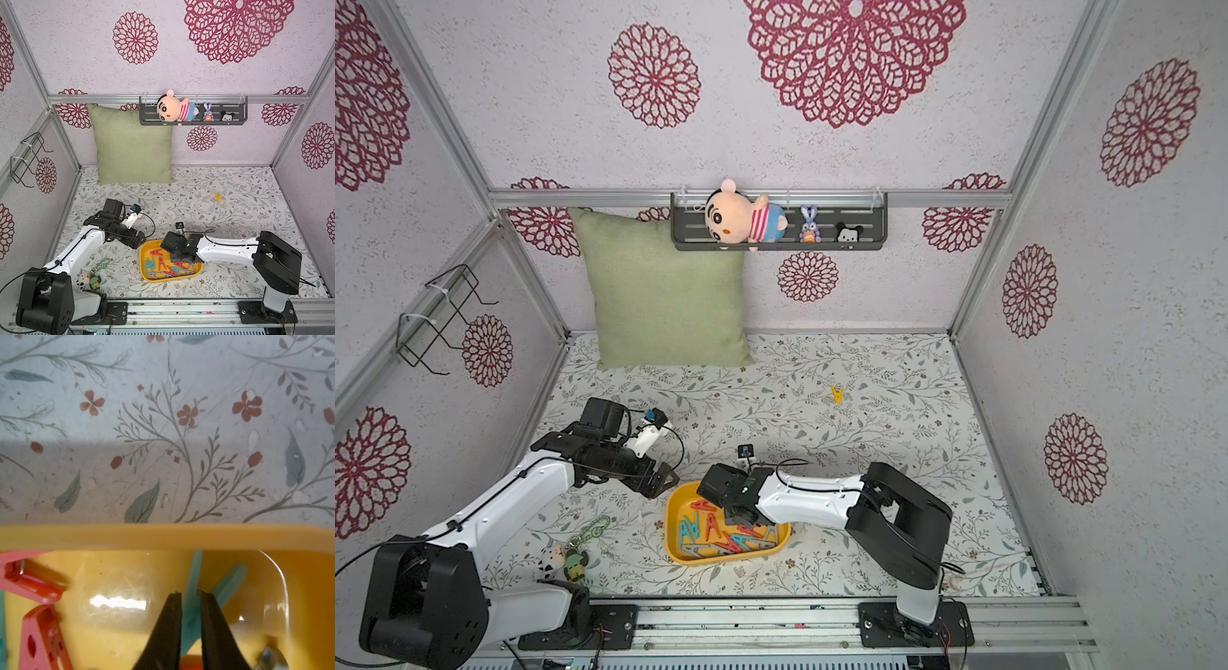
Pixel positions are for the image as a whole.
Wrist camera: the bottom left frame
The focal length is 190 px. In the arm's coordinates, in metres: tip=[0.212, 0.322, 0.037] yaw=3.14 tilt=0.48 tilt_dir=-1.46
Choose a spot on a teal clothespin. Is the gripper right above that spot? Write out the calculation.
Teal clothespin: at (193, 567)
Going straight down, the gripper lands at: (192, 593)
Gap right in the picture ≈ 0.000 m
Gap up in the picture ≈ 0.014 m
Picture right, in the arm's axes = (cos(yaw), sin(yaw)) = (cos(3.14), sin(3.14)) = (-1.000, 0.002)
Picture up, in the arm's axes = (-sin(yaw), cos(yaw)) = (-0.002, -1.000)
Move = gap right × picture right + gap up × picture up = 0.000 × (-1.000, 0.002) + 0.014 × (-0.002, -1.000) = (0.000, -0.014) m
Goal = tip + move = (0.212, 0.322) + (0.000, -0.014) = (0.212, 0.308) m
Distance to move = √(0.000² + (-0.014)²) = 0.014 m
Lined up (within 0.02 m)? 0.014 < 0.02, so yes
